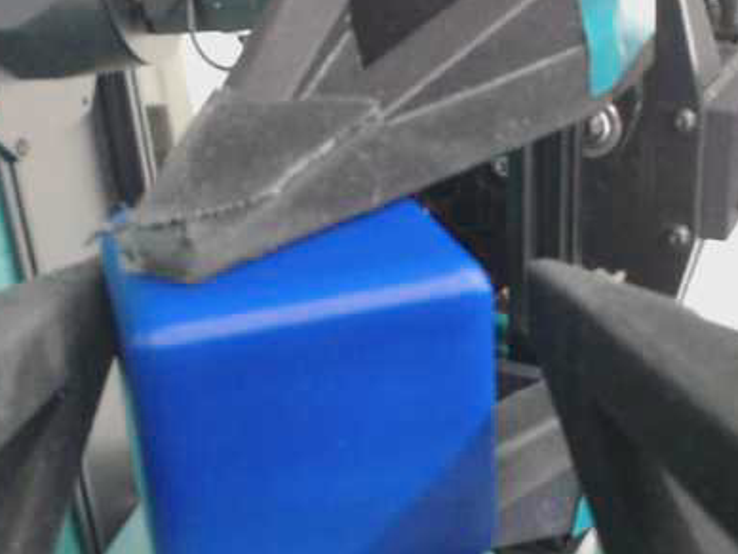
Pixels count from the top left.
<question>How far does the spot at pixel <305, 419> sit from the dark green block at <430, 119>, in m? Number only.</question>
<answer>not found</answer>
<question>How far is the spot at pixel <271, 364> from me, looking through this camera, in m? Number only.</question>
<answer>0.126</answer>
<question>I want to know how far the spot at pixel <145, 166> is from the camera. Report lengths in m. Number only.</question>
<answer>0.736</answer>
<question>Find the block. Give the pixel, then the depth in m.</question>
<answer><312, 414>, 0.129 m</answer>
